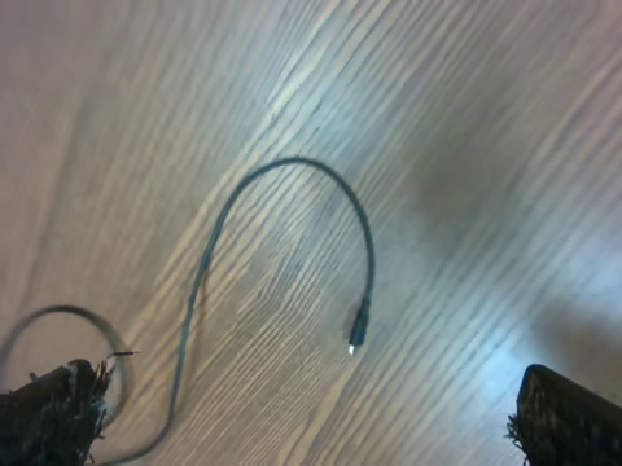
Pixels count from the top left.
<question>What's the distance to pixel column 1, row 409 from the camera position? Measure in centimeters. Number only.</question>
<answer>7.0</answer>
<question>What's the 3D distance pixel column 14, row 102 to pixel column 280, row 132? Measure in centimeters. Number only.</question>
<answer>21.0</answer>
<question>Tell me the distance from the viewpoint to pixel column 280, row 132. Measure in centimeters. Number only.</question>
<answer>29.5</answer>
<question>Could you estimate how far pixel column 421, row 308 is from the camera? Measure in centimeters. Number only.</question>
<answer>30.8</answer>
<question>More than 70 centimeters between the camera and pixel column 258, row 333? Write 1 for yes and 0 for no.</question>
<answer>0</answer>
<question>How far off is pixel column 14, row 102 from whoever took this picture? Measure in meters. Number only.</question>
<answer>0.323</answer>
